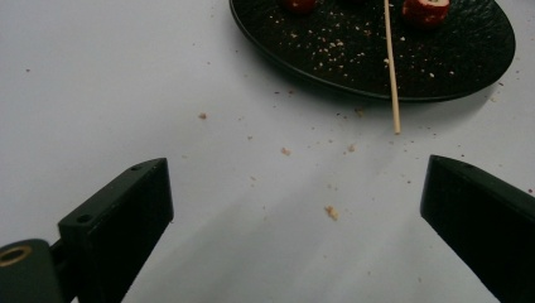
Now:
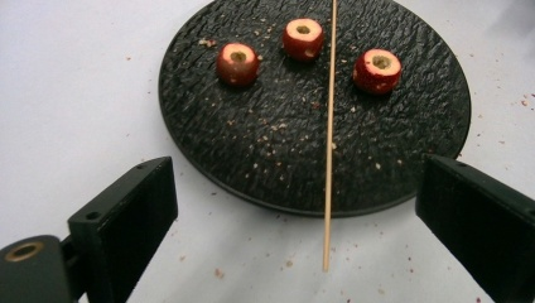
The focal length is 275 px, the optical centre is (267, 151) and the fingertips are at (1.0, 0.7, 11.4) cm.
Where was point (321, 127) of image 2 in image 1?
[375, 48]
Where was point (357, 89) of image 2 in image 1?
[405, 25]
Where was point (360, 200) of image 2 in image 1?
[419, 92]
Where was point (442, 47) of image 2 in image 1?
out of view
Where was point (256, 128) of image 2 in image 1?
[317, 42]
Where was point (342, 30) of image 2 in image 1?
out of view
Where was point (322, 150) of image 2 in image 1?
[377, 64]
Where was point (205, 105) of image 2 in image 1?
[269, 21]
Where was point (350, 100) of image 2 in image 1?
[398, 33]
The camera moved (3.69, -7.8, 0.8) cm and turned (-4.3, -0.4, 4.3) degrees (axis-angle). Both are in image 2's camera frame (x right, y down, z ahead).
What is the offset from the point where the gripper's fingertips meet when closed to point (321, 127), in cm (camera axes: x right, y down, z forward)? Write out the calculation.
In image 1: (375, 48)
Lens distortion: small
Corrected for the turn = (375, 48) rotated by (4.3, 0.4, -4.3) degrees = (372, 15)
Disparity in y = 15 - 127 = -112 px
Pixels from centre = 15 - 151 = -136 px
Depth = (focal length * move down - pixels from centre * move ahead) / disparity = (275 * (-7.8) - (-136) * 0.8) / (-112) = (-2145 - (-108.8)) / (-112) = -2036.2 / (-112) = 18.2 cm
Right of the camera = (x - centre x) * depth / focal length = (321 - 267) * 18.2 / 275 = 3.6 cm
Down from the camera = (y - centre y) * depth / focal length = (127 - 151) * 18.2 / 275 = -1.6 cm
From the fingertips = (right, down, depth) - fingertips = (3.6, -1.6, 18.2) - (1.0, 0.7, 11.4) = (2.6, -2.3, 6.8) cm
If I closed now, would that point be between the fingertips? no
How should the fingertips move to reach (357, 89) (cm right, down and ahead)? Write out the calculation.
In image 1: (405, 25)
Lens distortion: small
Corrected for the turn = (405, 25) rotated by (4.3, 0.4, -4.3) degrees = (402, -12)
Disparity in y = -12 - 89 = -101 px
Pixels from centre = -12 - 151 = -163 px
Depth = (focal length * move down - pixels from centre * move ahead) / disparity = (275 * (-7.8) - (-163) * 0.8) / (-101) = (-2145 - (-130.4)) / (-101) = -2014.6 / (-101) = 19.9 cm
Right of the camera = (x - centre x) * depth / focal length = (357 - 267) * 19.9 / 275 = 6.5 cm
Down from the camera = (y - centre y) * depth / focal length = (89 - 151) * 19.9 / 275 = -4.5 cm
From the fingertips = (right, down, depth) - fingertips = (6.5, -4.5, 19.9) - (1.0, 0.7, 11.4) = (5.5, -5.2, 8.5) cm
If I closed now, would that point be between the fingertips? no
